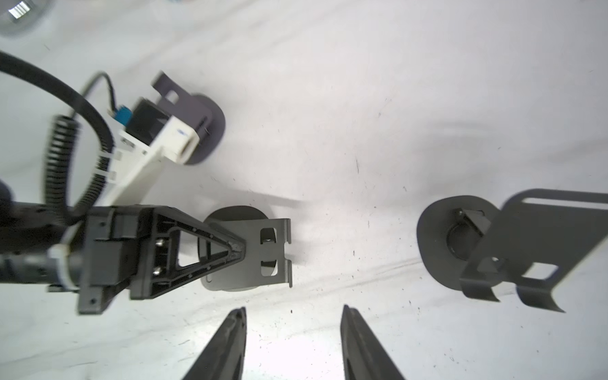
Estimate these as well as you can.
Measured from the camera, pixel column 132, row 344 is 25 centimeters away.
From the viewpoint of this photo, pixel column 77, row 44 is 32 centimeters away.
Measured point to point, pixel column 340, row 94 and pixel column 77, row 44 are 40 centimeters apart.
Given pixel column 88, row 368 and pixel column 232, row 274, the farther one from the lens is pixel column 88, row 368.
The camera is separated from pixel column 340, row 94 by 27 centimeters.
Pixel column 318, row 358 appears at a camera distance of 22 centimeters.
The range from the camera to pixel column 226, row 345 is 7 centimeters.
The 3D distance between pixel column 88, row 368 and pixel column 318, row 358 comes to 26 centimeters.
